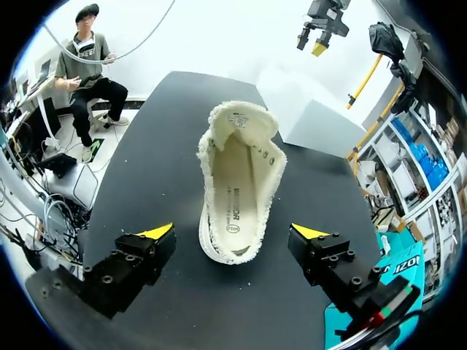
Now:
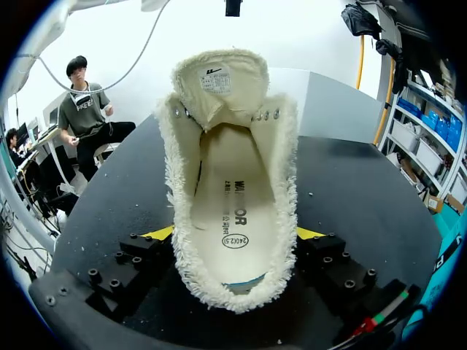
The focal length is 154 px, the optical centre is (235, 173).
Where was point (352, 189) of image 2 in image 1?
[312, 200]
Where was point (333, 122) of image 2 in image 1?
[318, 138]
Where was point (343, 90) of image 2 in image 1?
[336, 117]
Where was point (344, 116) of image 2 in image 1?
[330, 135]
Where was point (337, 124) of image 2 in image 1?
[321, 140]
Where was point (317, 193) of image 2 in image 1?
[285, 199]
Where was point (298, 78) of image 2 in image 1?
[301, 96]
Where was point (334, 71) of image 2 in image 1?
[341, 71]
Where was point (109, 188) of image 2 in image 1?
[135, 175]
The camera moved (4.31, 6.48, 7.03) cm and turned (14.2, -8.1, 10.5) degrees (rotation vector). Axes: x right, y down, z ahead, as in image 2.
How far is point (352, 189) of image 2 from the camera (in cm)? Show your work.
Match in image 1: (312, 200)
Lens distortion: too large to triangulate
Depth by eye ≈ 17.4 cm
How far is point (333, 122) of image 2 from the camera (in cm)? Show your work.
Match in image 1: (318, 138)
Lens distortion: too large to triangulate
Depth by eye ≈ 28.5 cm
